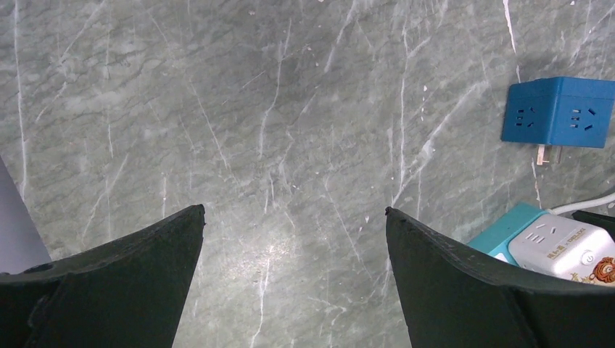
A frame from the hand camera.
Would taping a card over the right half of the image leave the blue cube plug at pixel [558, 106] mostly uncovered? No.
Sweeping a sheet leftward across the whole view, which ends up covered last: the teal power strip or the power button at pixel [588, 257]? The teal power strip.
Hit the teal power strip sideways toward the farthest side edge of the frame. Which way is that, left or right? Left.
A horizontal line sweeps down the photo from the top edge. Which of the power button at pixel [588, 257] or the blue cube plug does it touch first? The blue cube plug.
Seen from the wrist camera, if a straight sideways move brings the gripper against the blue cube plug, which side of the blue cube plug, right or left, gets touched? Left.
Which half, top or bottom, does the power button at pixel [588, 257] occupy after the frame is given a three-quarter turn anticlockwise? Bottom.
